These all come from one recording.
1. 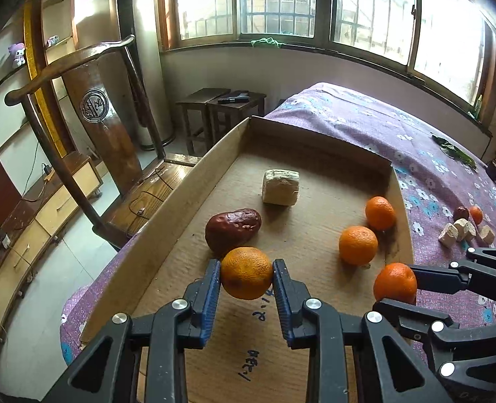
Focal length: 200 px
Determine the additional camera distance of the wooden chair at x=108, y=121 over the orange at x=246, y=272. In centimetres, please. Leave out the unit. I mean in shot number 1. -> 36.0
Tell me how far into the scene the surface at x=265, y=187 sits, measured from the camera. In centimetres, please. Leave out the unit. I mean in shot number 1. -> 17.8
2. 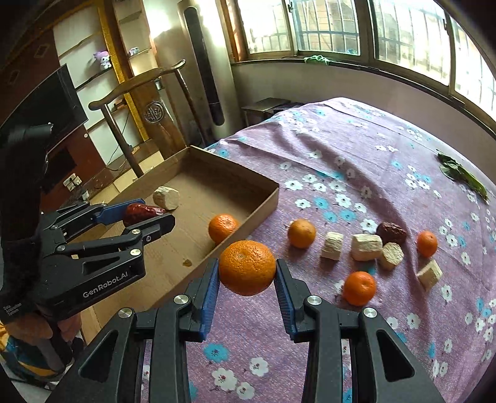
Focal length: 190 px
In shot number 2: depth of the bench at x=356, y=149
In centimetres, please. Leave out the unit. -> 32.5
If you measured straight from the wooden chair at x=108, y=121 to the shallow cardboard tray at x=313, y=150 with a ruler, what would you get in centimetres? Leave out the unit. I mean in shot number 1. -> 56.9
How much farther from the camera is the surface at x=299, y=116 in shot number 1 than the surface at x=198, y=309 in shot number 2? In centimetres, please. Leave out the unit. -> 28.4
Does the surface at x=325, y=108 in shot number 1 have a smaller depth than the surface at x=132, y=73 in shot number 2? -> yes
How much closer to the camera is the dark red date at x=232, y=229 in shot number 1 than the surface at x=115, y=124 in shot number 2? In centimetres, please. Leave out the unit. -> 40.6
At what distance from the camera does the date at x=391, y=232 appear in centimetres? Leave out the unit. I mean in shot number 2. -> 17.3
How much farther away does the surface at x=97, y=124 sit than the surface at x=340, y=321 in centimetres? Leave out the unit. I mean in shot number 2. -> 124.1
